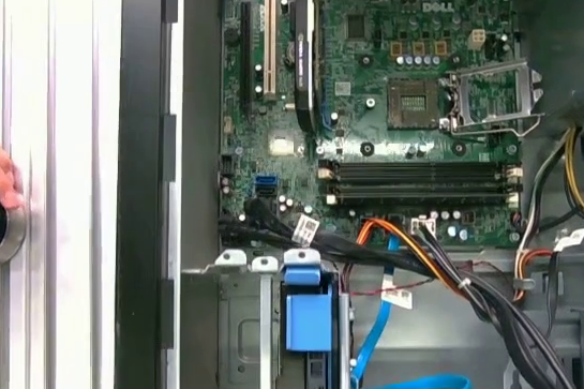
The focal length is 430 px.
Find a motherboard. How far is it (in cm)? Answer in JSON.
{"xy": [357, 90], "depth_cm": 35.1}
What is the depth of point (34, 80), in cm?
37.4
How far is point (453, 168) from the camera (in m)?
0.340
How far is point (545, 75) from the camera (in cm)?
31.5
